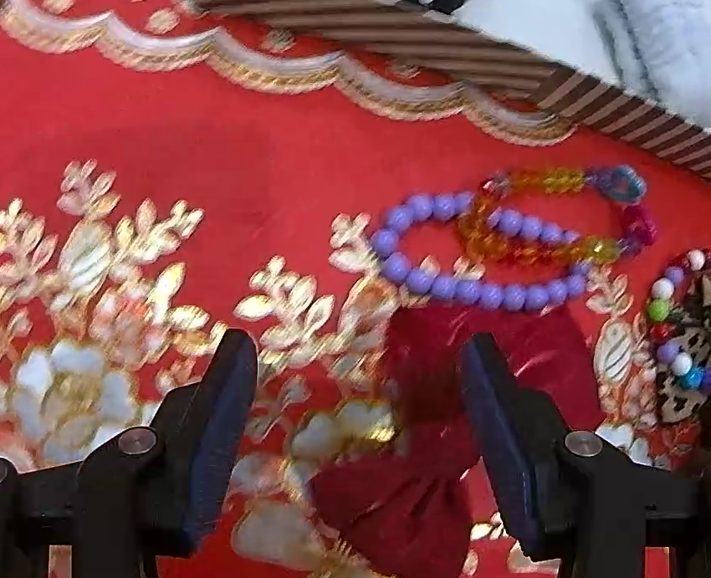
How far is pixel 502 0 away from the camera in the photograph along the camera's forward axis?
0.204m

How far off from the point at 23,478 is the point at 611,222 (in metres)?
0.217

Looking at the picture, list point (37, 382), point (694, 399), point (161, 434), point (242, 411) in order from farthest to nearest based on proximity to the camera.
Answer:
point (694, 399), point (37, 382), point (242, 411), point (161, 434)

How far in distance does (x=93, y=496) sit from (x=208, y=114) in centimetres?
14.9

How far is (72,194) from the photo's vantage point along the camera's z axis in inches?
6.57

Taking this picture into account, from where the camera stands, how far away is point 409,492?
0.159m

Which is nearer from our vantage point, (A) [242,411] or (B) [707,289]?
(A) [242,411]

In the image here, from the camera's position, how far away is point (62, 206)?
6.53 inches

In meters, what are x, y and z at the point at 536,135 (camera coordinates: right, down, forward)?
(0.076, -0.062, 0.199)

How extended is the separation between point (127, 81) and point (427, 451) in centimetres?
17.3

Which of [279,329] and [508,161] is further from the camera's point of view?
[508,161]

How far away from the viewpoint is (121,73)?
17.5 centimetres

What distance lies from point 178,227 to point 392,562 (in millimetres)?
139

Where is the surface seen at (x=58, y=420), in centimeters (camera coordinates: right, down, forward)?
(-10.5, 5.0, 15.8)

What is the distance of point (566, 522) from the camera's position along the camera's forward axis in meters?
0.070

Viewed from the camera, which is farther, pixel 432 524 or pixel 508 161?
pixel 508 161

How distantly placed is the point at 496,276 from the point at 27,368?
0.177 m

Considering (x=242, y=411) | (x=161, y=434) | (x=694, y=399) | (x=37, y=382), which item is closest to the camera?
(x=161, y=434)

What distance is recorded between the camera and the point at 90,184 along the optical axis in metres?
0.169

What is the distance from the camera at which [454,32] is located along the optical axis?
16.2 centimetres

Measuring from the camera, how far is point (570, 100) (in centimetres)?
18.5

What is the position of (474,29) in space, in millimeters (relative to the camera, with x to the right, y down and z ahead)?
(42, -88, 158)

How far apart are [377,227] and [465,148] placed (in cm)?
4.9
